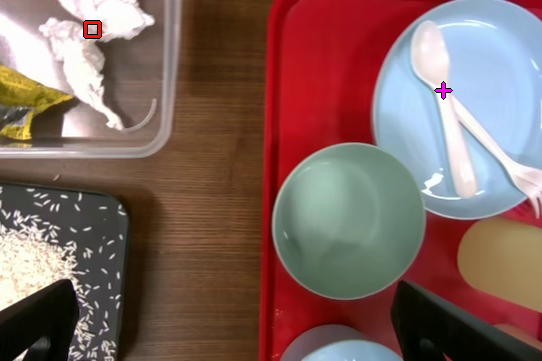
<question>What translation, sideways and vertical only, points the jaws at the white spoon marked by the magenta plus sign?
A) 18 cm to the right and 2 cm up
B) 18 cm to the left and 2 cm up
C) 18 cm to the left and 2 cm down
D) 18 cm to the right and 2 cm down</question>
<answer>A</answer>
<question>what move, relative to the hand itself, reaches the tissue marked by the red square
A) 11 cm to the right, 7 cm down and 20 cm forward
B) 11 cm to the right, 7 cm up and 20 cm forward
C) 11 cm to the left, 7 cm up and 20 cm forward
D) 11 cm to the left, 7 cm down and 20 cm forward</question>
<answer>C</answer>
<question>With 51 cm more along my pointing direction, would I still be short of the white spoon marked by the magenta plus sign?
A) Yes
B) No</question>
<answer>B</answer>
